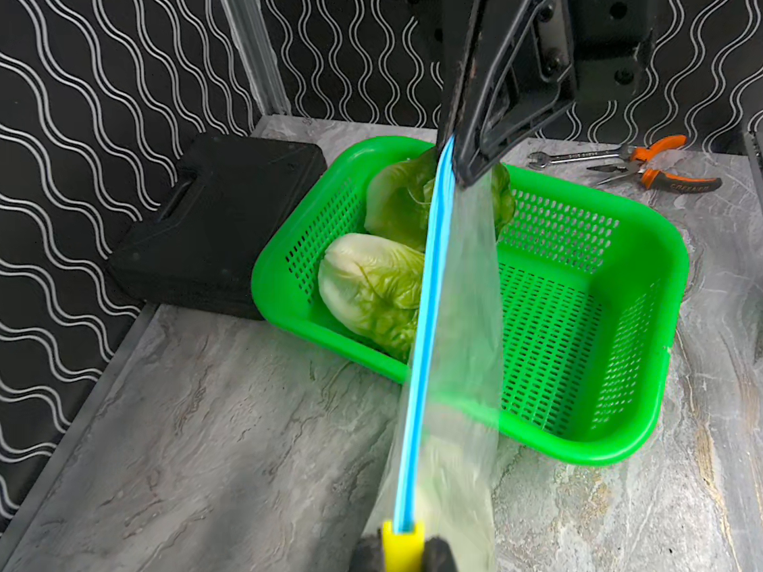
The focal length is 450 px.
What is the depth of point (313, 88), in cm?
75.6
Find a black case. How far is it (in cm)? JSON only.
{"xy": [183, 260], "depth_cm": 49.0}
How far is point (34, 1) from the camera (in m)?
0.403
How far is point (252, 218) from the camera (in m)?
0.518
